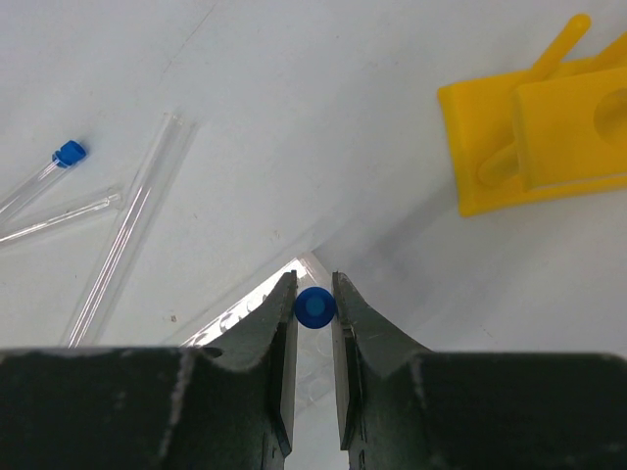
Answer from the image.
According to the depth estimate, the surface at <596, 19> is 22.4 cm from the camera.
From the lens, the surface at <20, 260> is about 25.8 cm away.
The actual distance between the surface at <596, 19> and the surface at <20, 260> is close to 39.6 cm.
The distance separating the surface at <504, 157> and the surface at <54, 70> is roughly 29.1 cm.
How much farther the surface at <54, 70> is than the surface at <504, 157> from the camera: 8.0 cm.
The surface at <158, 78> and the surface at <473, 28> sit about 20.3 cm from each other.
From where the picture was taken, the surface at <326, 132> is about 23.8 cm away.
